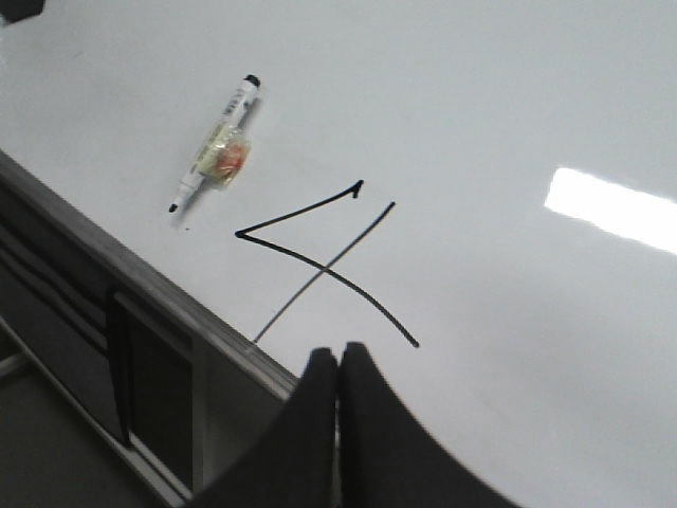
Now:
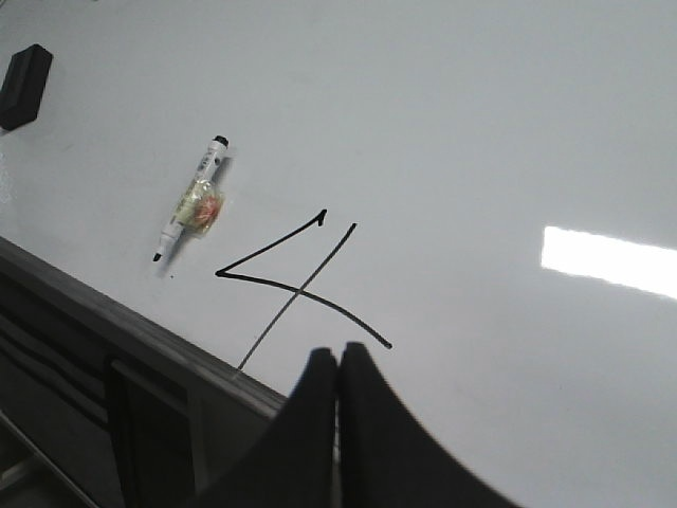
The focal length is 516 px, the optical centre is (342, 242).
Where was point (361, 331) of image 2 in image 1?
[387, 324]
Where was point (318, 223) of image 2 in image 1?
[353, 195]
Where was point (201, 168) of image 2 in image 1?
[228, 112]
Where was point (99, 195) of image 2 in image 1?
[111, 120]
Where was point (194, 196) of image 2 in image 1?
[217, 144]
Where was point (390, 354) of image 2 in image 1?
[417, 353]
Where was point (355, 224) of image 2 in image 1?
[394, 204]
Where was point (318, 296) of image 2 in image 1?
[345, 278]
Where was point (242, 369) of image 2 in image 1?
[257, 344]
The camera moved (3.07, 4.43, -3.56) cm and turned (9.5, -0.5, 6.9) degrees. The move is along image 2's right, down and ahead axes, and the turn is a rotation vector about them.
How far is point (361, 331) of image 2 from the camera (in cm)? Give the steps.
Same point in image 1: (387, 324)
Lens distortion: small
With the camera's turn undone = (387, 324) rotated by (-9.5, 0.5, -6.9) degrees = (409, 408)
Shift in y = 408 − 331 = 77 px
Pixels from centre = 408 − 242 = 166 px
Depth = (focal length × move down − pixels from centre × move ahead) / shift = (516 × 4.43 − 166 × (-3.56)) / 77 = (2285.88 − (-590.96)) / 77 = 2876.84 / 77 = 37.4 cm
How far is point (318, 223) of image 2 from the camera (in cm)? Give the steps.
Same point in image 1: (353, 195)
Lens distortion: small
With the camera's turn undone = (353, 195) rotated by (-9.5, 0.5, -6.9) degrees = (357, 279)
Shift in y = 279 − 223 = 56 px
Pixels from centre = 279 − 242 = 37 px
Depth = (focal length × move down − pixels from centre × move ahead) / shift = (516 × 4.43 − 37 × (-3.56)) / 56 = (2285.88 − (-131.72)) / 56 = 2417.6 / 56 = 43.2 cm
